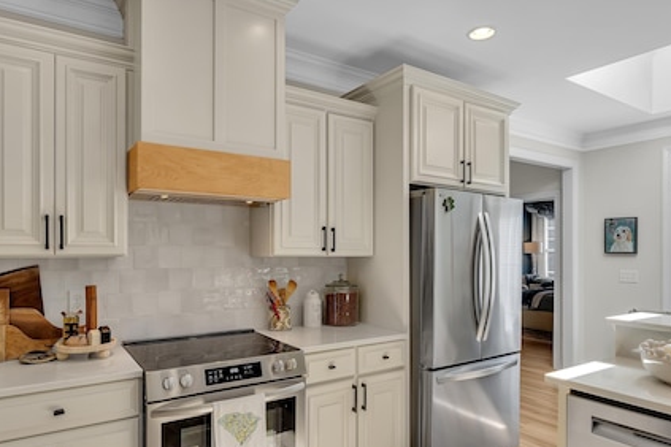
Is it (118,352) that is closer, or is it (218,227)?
(118,352)

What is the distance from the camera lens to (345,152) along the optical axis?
9.72 ft

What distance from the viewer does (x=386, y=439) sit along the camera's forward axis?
2678 mm

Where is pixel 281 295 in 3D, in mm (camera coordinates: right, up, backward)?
(-349, -468, -2929)

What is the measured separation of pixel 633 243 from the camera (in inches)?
186

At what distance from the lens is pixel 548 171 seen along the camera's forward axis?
5.65 m

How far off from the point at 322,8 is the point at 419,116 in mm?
858

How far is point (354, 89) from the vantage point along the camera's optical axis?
3.28 meters

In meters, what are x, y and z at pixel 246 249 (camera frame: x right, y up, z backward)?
(-0.56, -0.17, -2.87)

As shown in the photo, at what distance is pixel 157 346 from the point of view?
2.35m

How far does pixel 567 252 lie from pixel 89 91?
4.81 meters

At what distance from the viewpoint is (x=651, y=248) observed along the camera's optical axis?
4601 millimetres

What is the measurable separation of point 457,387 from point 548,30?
2205 millimetres

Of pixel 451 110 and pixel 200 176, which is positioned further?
pixel 451 110

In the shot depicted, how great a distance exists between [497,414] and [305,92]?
7.99ft

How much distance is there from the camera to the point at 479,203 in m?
2.99

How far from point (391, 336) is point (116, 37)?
225 cm

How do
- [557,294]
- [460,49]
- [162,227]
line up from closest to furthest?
[162,227]
[460,49]
[557,294]

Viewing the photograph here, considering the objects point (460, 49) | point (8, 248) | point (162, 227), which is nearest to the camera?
point (8, 248)

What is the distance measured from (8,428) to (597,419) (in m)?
2.19

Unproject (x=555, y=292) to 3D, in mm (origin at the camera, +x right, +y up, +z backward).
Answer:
(2499, -793, -5256)

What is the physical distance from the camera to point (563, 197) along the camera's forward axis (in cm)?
521

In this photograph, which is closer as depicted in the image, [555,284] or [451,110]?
[451,110]
